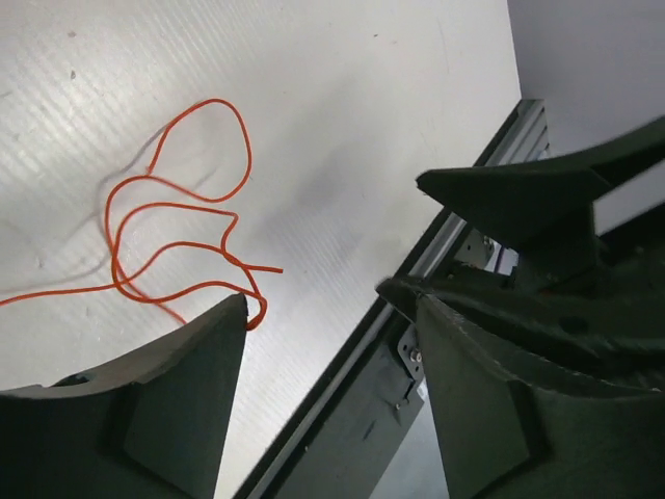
how far is it point (273, 232) to point (541, 213)
A: 79.3 centimeters
B: 7.4 centimeters
C: 16.4 centimeters
D: 36.0 centimeters

C

What is the distance between the camera and point (273, 232)?
A: 57.7 centimeters
B: 27.5 centimeters

B

I wonder if point (453, 479) is further away from the camera than point (541, 213).
A: Yes
B: No

B

Please tell me the depth of point (136, 76) as seen from the camera.
A: 19.8 centimeters
B: 39.6 centimeters

A

Identify the one closer to the camera: point (301, 414) or point (600, 291).
A: point (600, 291)
B: point (301, 414)

A

Say the depth of point (210, 349).
A: 10.6 centimeters
B: 4.9 centimeters

A

Distance from point (600, 291) to point (301, 414)?
A: 23.6 centimeters
B: 10.9 centimeters

A

